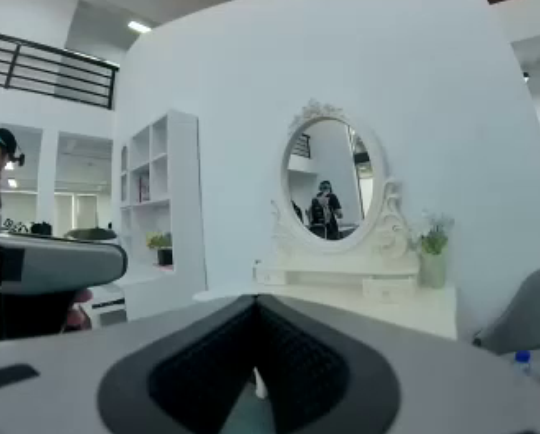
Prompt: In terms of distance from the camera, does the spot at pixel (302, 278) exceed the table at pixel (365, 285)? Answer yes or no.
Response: Yes

